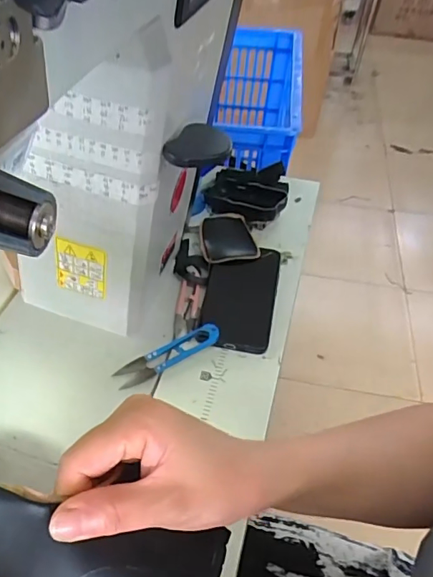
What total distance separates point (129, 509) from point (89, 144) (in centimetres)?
26.6

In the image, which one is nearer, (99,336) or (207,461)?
(207,461)

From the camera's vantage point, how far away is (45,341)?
0.477 meters

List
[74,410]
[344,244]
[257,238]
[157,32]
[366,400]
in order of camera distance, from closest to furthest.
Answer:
[157,32]
[74,410]
[257,238]
[366,400]
[344,244]

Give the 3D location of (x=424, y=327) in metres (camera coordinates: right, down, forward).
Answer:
(0.666, 0.142, 1.675)

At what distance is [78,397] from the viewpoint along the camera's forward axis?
17.09 inches

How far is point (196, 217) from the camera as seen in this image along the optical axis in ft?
2.197

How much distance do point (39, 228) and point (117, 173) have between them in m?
0.257

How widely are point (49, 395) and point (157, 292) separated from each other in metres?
0.183

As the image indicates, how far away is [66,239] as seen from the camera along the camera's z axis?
16.86 inches

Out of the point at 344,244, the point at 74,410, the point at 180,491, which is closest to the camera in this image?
the point at 180,491

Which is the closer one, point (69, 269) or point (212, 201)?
point (69, 269)

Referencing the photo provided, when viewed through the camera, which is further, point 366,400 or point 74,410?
point 366,400

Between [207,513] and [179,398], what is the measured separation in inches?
9.17

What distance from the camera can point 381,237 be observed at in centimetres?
200.9

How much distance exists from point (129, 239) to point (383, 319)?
1.420m

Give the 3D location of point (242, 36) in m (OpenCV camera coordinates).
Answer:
(0.042, -0.496, 1.083)

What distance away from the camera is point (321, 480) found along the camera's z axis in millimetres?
279

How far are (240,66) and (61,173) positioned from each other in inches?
33.54

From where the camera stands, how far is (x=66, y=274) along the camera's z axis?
0.456 m

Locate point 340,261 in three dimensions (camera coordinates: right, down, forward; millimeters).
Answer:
(436, -81, 1872)

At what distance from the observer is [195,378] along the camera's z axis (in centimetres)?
47.8

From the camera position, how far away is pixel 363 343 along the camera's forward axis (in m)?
1.585
